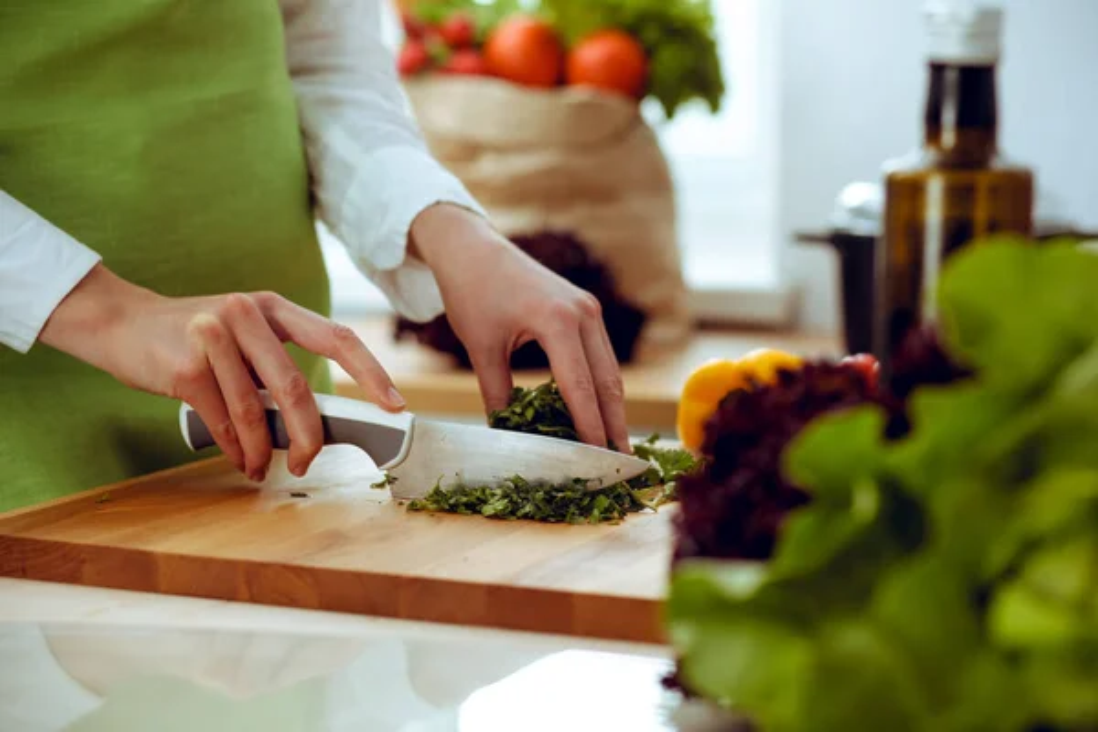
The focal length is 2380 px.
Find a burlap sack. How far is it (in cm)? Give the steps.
Pixel: (568, 180)
Endpoints: (425, 77), (688, 312)
Size in pixels = √((688 − 425)² + (312 − 77)²) = 353 px
Physical size ≈ 35.4 cm
Depth = focal length × physical size ÷ size in pixels = 2380 × 35.4 ÷ 353 = 238.7 cm
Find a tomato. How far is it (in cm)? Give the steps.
Pixel: (526, 52)
Endpoints: (489, 37), (562, 68)
Size in pixels = √((562 − 489)² + (68 − 37)²) = 79 px
Physical size ≈ 8.0 cm
Depth = focal length × physical size ÷ size in pixels = 2380 × 8.0 ÷ 79 = 241.0 cm
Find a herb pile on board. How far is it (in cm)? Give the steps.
Pixel: (562, 496)
Endpoints: (409, 504), (694, 467)
Size in pixels = √((694 − 409)² + (504 − 467)²) = 287 px
Physical size ≈ 16.6 cm
Depth = focal length × physical size ÷ size in pixels = 2380 × 16.6 ÷ 287 = 137.7 cm
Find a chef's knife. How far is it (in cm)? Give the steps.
Pixel: (440, 449)
Endpoints: (180, 416), (641, 471)
Size in pixels = √((641 − 180)² + (471 − 416)²) = 464 px
Physical size ≈ 27.0 cm
Depth = focal length × physical size ÷ size in pixels = 2380 × 27.0 ÷ 464 = 138.5 cm
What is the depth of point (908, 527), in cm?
86.9
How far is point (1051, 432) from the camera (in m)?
0.85
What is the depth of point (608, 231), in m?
2.38
